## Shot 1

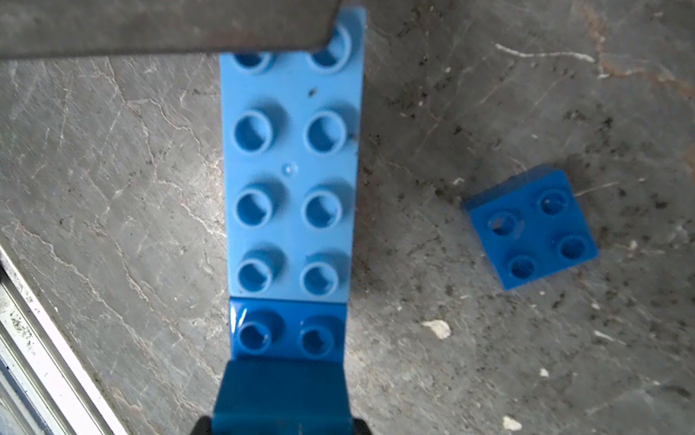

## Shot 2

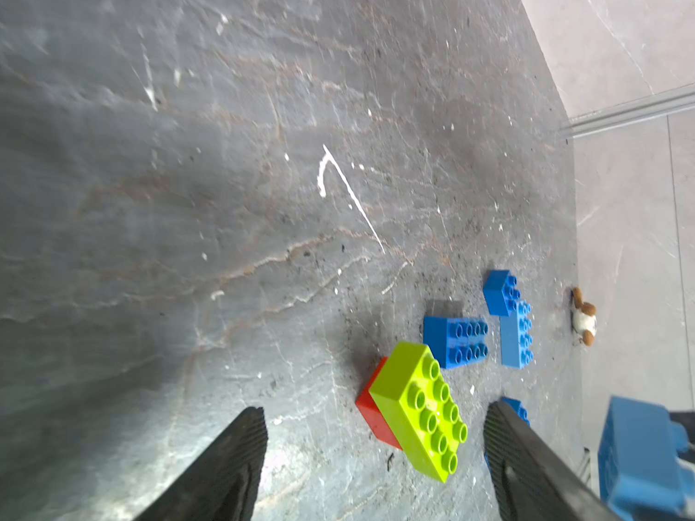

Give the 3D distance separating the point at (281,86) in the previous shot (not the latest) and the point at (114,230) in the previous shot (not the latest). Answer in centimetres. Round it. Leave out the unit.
16
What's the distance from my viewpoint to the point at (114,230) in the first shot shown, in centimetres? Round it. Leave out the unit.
19
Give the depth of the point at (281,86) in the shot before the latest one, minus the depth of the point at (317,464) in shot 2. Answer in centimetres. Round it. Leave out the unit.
-7
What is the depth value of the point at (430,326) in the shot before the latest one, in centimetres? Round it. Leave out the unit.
17
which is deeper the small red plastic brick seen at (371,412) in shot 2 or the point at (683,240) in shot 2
point at (683,240) in shot 2
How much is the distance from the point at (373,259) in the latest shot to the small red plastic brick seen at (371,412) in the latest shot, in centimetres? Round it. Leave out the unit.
8
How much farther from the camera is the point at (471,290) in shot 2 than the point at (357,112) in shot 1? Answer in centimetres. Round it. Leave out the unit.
19
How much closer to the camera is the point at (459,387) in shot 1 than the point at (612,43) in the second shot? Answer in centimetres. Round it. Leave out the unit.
33
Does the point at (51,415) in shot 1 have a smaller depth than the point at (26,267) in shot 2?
nope
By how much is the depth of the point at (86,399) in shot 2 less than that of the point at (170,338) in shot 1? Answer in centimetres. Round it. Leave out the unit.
9
